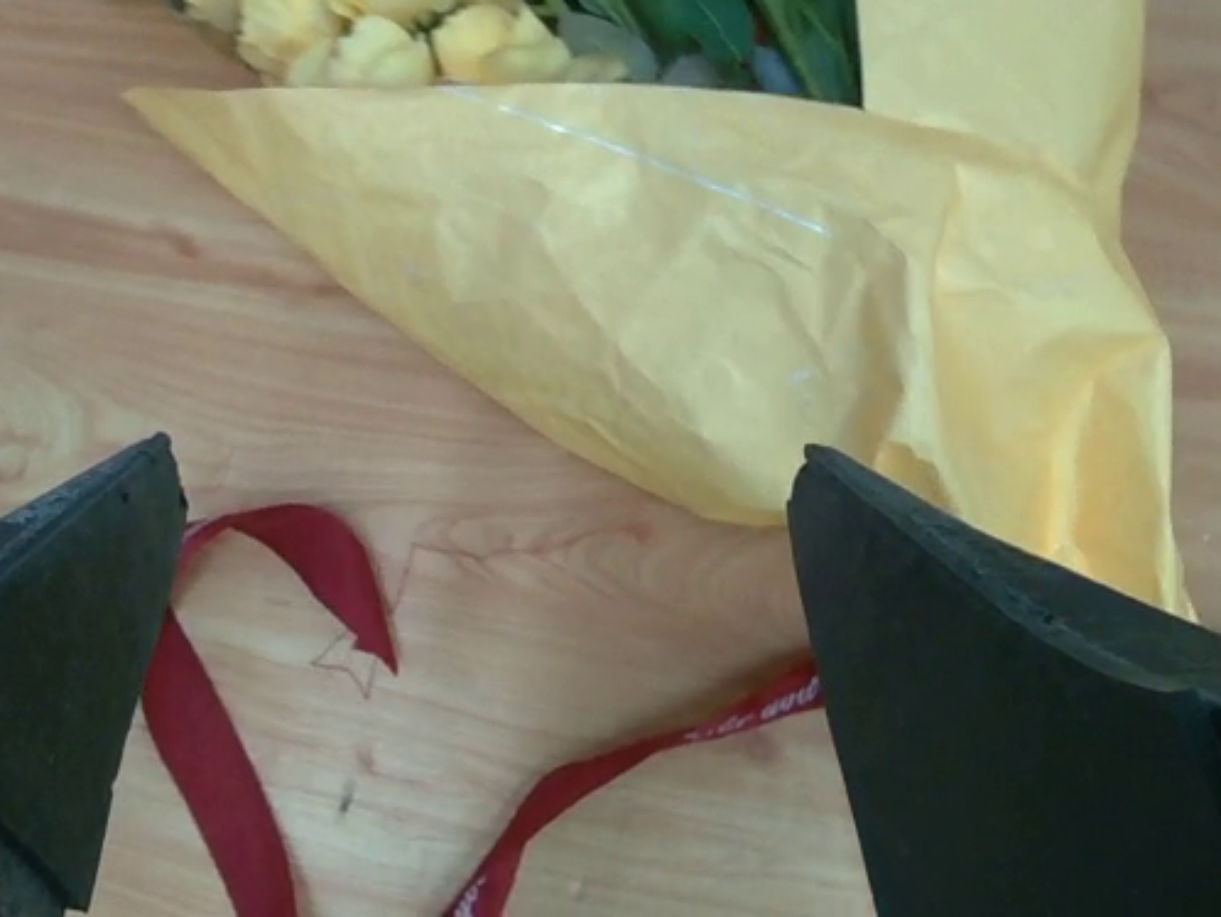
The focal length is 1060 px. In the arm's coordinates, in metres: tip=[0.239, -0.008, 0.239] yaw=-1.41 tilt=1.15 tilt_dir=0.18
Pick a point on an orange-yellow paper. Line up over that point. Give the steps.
Orange-yellow paper: at (731, 278)
Where the gripper would land: (516, 559)
Offset right in the image ≈ 0.061 m
Offset up in the image ≈ 0.069 m
Image right, in the arm's axes = (cos(yaw), sin(yaw)) = (cos(-1.41), sin(-1.41)) = (0.160, -0.987)
Image up, in the arm's axes = (-sin(yaw), cos(yaw)) = (0.987, 0.160)
Move = offset right × image right + offset up × image up = 0.061 × (0.160, -0.987) + 0.069 × (0.987, 0.160) = (0.078, -0.049) m
New position = tip + move = (0.239, -0.008) + (0.078, -0.049) = (0.317, -0.057) m
Distance to move = √(0.078² + (-0.049)²) = 0.092 m
Lined up already (within 0.02 m)? 0.092 ≥ 0.02, so no
